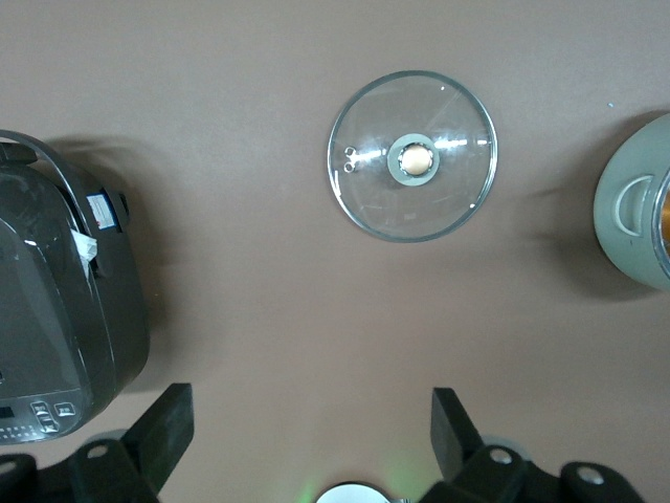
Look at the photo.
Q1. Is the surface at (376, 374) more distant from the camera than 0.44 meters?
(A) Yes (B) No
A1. A

